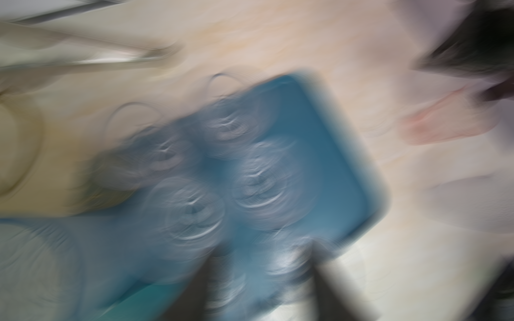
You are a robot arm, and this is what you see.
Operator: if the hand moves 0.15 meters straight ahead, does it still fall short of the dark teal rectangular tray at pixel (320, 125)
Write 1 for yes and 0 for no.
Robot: 1
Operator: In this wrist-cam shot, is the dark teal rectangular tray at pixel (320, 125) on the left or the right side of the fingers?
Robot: Right.
